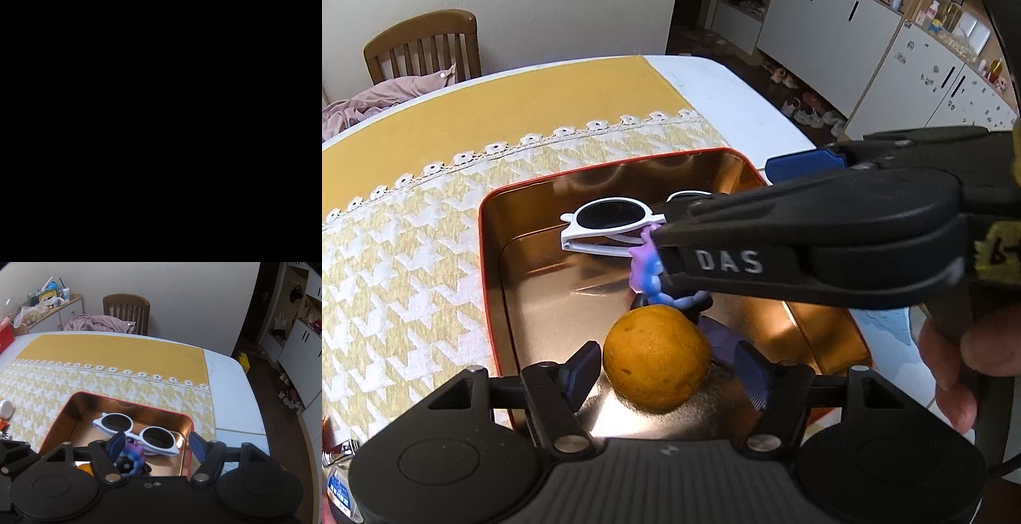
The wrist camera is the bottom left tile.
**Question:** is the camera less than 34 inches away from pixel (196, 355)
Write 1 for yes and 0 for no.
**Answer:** 1

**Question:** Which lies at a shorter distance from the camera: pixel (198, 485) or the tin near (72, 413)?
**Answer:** pixel (198, 485)

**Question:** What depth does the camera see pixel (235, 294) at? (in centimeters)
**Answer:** 75.1 centimeters

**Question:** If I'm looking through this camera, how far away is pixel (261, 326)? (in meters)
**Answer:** 2.058 meters

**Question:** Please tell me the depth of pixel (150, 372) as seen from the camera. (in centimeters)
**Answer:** 34.0 centimeters

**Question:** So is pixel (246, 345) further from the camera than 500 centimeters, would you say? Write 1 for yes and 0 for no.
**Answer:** 0

